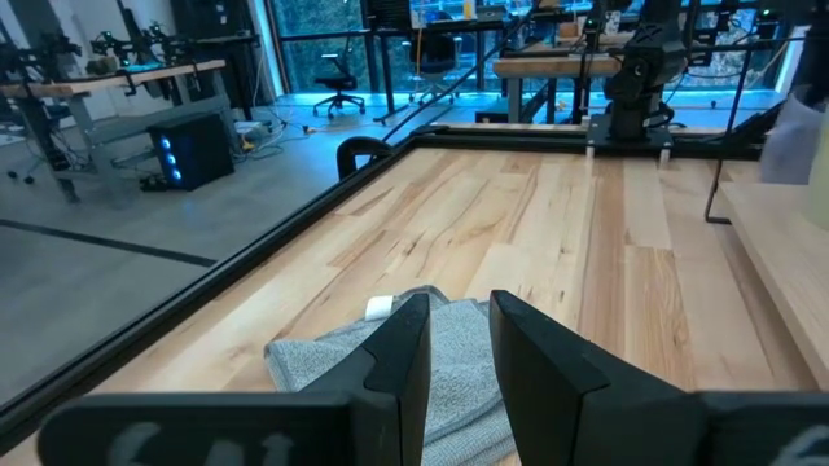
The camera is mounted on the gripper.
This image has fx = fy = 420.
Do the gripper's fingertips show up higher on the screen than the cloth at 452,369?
Yes.
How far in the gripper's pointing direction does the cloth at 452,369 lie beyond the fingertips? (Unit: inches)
5.0 inches.
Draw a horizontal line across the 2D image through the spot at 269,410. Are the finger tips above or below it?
Above.
